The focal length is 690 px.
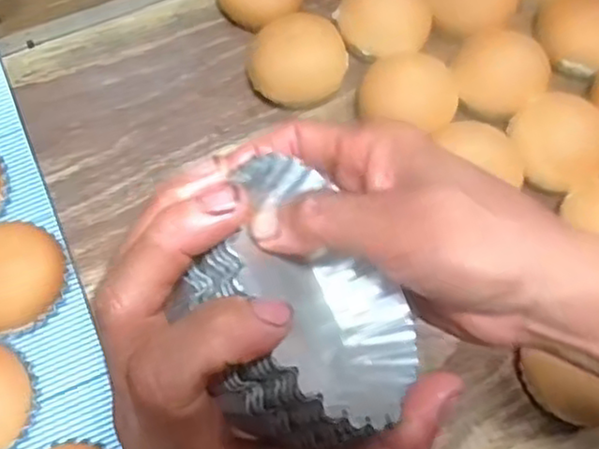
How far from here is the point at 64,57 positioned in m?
0.711

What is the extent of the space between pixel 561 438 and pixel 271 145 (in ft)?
1.428

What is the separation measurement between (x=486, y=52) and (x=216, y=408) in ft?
1.794

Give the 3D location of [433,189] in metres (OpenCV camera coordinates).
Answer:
(0.047, -0.012, 0.248)

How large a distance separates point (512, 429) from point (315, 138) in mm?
412

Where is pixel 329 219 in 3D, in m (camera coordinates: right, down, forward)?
(0.010, -0.002, 0.250)

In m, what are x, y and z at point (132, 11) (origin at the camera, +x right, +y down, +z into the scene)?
(-0.182, -0.232, 0.730)

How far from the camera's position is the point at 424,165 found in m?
0.267

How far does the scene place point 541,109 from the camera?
2.187 feet

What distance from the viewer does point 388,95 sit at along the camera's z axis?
0.672m

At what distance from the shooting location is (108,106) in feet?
2.304

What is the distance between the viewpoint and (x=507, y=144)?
65.0cm

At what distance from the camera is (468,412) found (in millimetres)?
607

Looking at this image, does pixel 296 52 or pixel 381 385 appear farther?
pixel 296 52

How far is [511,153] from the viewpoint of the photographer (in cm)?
64.9

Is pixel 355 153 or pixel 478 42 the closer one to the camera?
pixel 355 153

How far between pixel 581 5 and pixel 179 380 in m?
0.669

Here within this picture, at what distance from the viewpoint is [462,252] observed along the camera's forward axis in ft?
0.814

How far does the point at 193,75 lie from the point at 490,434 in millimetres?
446

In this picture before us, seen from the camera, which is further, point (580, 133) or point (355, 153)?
point (580, 133)

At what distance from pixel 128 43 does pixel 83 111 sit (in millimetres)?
89
